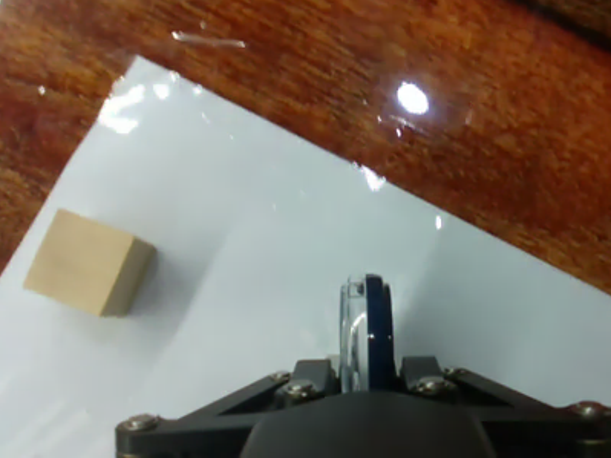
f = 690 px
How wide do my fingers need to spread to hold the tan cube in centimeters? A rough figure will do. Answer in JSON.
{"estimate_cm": 4}
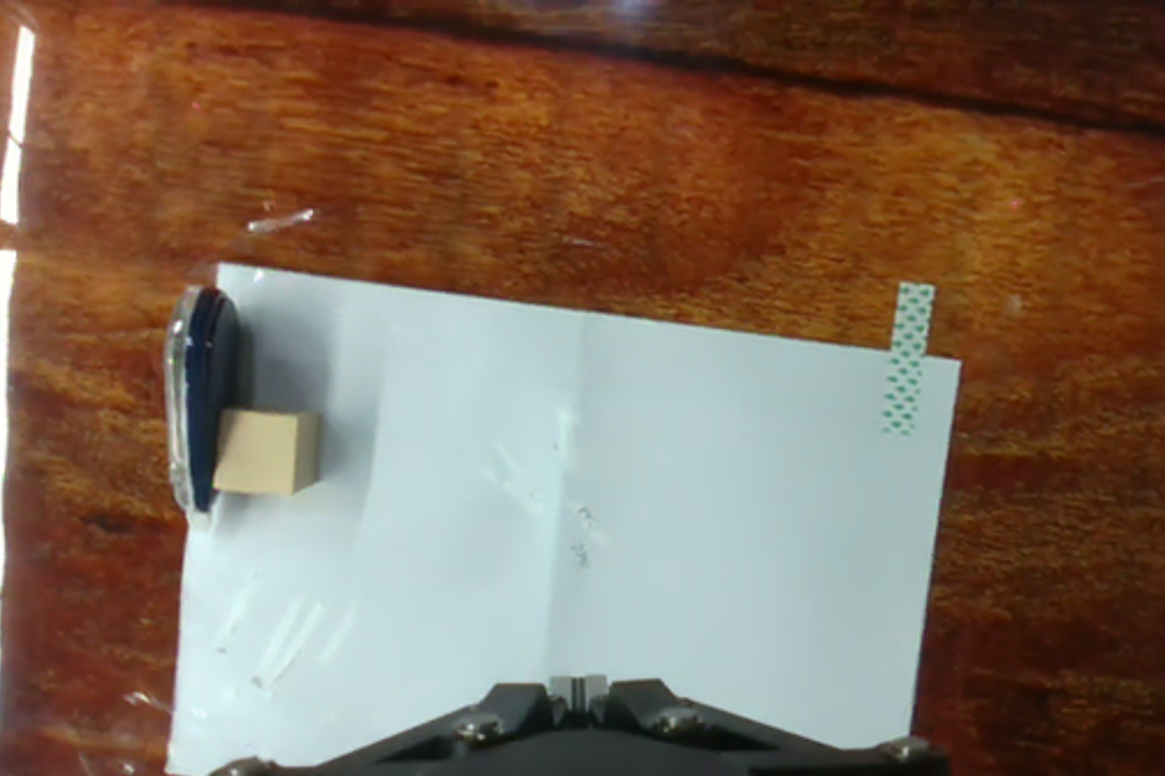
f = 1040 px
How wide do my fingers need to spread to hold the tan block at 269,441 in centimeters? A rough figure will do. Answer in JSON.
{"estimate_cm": 4}
